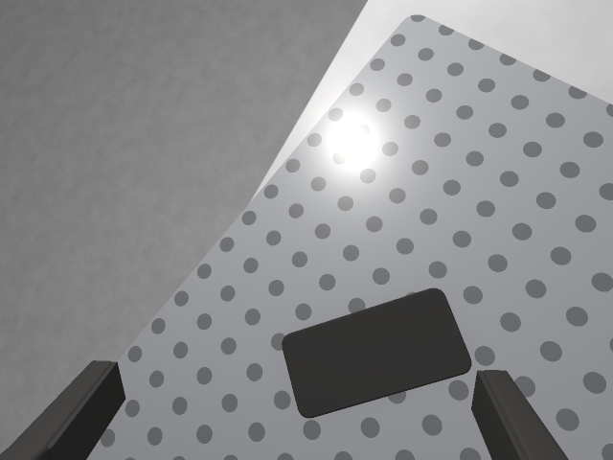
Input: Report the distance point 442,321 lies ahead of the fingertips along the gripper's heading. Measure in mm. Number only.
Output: 205
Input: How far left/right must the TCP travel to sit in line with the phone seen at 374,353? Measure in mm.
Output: right by 47
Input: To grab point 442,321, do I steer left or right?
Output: right
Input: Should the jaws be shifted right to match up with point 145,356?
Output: No
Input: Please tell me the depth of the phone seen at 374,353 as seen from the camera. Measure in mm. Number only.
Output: 327
